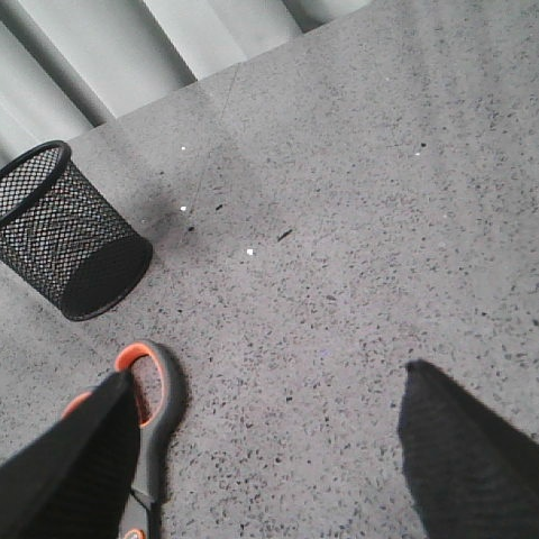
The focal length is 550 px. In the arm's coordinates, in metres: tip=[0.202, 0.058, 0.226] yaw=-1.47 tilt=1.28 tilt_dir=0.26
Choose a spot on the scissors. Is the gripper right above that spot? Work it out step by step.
Scissors: pixel (142, 513)
Where the gripper would land: below the image
Gap right in the image ≈ -0.126 m
Gap up in the image ≈ 0.051 m
Image right, in the arm's axes = (cos(yaw), sin(yaw)) = (cos(-1.47), sin(-1.47)) = (0.101, -0.995)
Image up, in the arm's axes = (-sin(yaw), cos(yaw)) = (0.995, 0.101)
Move = gap right × image right + gap up × image up = -0.126 × (0.101, -0.995) + 0.051 × (0.995, 0.101) = (0.038, 0.131) m
Target = tip + move = (0.202, 0.058) + (0.038, 0.131) = (0.240, 0.189) m
Length of the move = √(0.038² + 0.131²) = 0.136 m
Lined up (within 0.02 m)? 0.136 ≥ 0.02, so no
